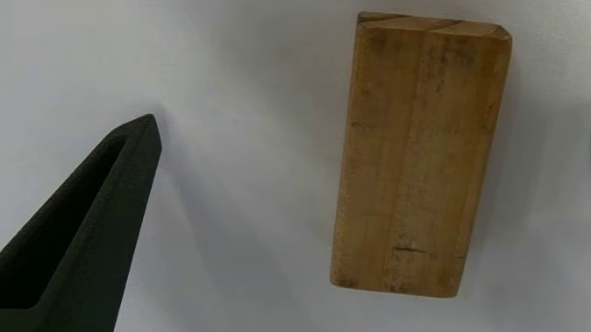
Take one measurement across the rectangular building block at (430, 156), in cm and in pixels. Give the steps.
Real size ≈ 2.9 cm
Edge pixels: (343, 147), (488, 163)
Size in the image = sqrt((488 - 343)^2 + (163 - 147)^2) = 146 px
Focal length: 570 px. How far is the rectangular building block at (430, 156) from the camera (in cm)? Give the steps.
Distance from the camera = focal length * real size / size in the image = 570 * 2.9 / 146 = 11.3 cm
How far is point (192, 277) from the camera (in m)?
0.14
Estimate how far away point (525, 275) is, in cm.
14.1
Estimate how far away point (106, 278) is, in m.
0.10
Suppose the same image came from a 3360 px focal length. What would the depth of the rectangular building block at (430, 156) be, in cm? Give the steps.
Distance from the camera = focal length * real size / size in the image = 3360 * 2.9 / 146 = 66.7 cm
